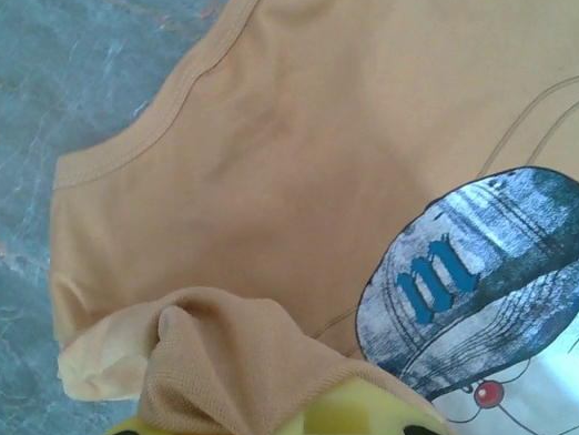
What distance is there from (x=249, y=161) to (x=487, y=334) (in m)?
0.141

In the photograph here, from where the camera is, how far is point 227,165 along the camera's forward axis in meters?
0.199

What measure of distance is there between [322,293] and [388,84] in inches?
3.97

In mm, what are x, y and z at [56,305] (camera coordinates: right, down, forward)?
(-107, 40, 193)

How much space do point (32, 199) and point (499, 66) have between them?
0.223m

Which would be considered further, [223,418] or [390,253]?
[390,253]

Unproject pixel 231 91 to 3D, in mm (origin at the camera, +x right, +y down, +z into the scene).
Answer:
(-26, -57, 196)

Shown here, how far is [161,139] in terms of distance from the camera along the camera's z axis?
0.196 metres

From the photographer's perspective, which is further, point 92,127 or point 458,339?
point 458,339

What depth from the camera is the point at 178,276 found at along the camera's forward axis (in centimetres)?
20.1

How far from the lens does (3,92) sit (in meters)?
0.189

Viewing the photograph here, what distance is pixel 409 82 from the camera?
200 mm

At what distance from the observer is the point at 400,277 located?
20.9cm

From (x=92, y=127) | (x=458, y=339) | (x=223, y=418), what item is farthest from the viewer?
(x=458, y=339)

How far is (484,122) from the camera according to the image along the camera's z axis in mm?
204

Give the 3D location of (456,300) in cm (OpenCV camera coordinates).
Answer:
(7.9, 3.9, 21.2)

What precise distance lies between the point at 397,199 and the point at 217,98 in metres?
0.095

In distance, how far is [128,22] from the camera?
190mm

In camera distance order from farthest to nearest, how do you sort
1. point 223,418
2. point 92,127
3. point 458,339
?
point 458,339, point 92,127, point 223,418

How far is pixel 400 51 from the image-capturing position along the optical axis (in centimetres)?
19.9

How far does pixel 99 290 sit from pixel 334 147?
0.126 m
